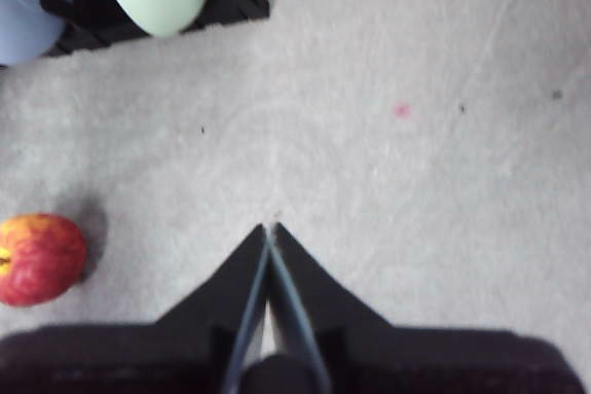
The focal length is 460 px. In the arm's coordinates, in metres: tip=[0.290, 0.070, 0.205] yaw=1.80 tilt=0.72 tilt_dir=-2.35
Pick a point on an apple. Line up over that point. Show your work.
Apple: pixel (34, 258)
Where the gripper would land: (391, 245)
Offset right in the picture ≈ -0.267 m
Offset up in the picture ≈ -0.012 m
Picture right, in the arm's axes = (cos(yaw), sin(yaw)) = (cos(1.80), sin(1.80)) = (-0.227, 0.974)
Picture up, in the arm's axes = (-sin(yaw), cos(yaw)) = (-0.974, -0.227)
Move = offset right × picture right + offset up × picture up = -0.267 × (-0.227, 0.974) + (-0.012) × (-0.974, -0.227) = (0.072, -0.257) m
New position = tip + move = (0.290, 0.070) + (0.072, -0.257) = (0.362, -0.187) m
Distance to move = √(0.072² + (-0.257)²) = 0.267 m
Already lined up (within 0.02 m)? 0.267 ≥ 0.02, so no
